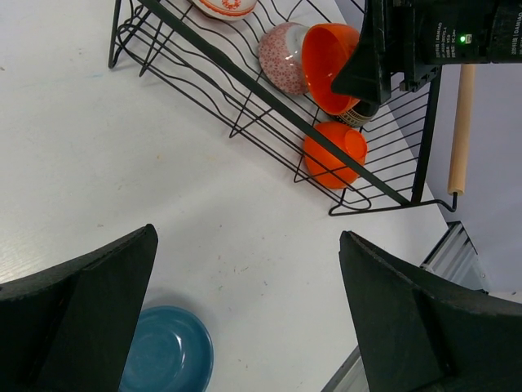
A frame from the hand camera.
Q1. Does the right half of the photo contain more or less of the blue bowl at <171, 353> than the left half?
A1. less

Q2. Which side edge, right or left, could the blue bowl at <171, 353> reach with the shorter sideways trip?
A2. left

